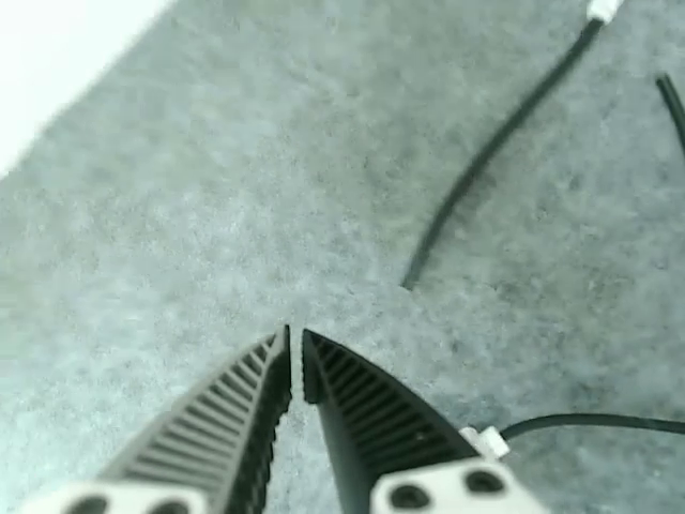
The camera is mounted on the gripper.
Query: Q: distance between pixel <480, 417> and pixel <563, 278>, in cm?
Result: Roughly 6.4 centimeters in a straight line.
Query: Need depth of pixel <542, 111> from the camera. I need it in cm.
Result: Approximately 19.4 centimeters.
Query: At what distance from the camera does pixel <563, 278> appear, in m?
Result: 0.189 meters or so.
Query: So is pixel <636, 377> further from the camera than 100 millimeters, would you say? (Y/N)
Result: Y
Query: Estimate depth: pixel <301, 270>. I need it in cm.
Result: 22.3 centimeters, roughly.
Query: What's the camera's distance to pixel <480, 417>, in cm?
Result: Maybe 19.6 centimeters.
